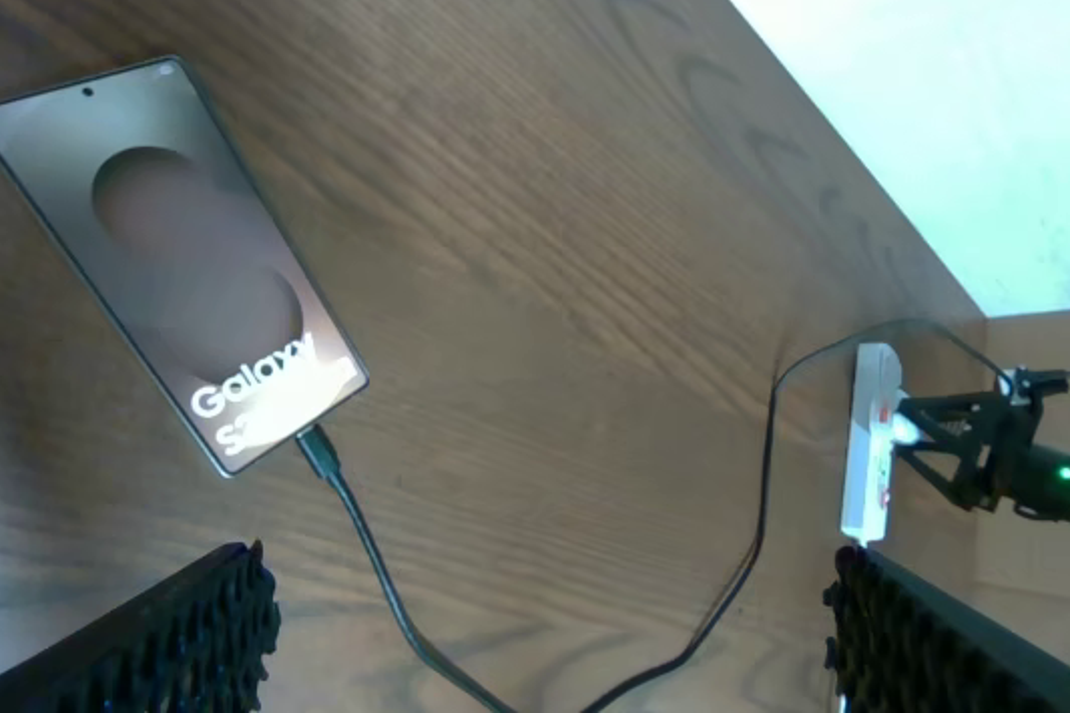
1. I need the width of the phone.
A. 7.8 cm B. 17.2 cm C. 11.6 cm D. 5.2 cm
A
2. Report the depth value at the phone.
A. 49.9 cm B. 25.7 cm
B
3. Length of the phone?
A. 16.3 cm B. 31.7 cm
A
